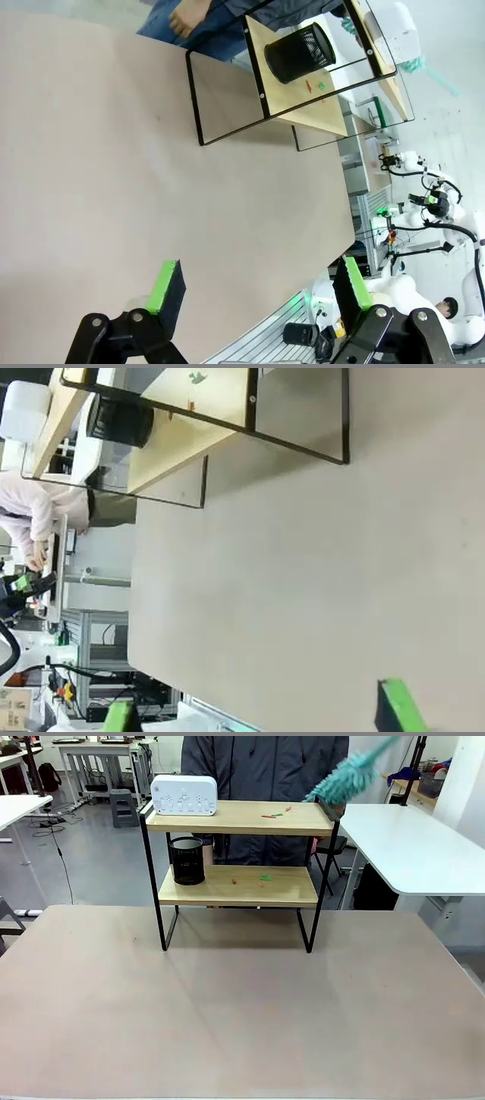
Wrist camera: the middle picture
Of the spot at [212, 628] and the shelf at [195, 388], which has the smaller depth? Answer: shelf at [195, 388]
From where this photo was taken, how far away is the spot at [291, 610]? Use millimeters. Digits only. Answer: 617
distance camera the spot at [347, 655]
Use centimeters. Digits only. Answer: 51.5
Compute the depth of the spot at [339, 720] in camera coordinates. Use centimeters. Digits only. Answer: 51.0
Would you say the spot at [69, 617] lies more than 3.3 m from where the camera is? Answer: Nope.
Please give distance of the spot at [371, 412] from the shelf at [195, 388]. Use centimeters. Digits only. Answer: 24.5
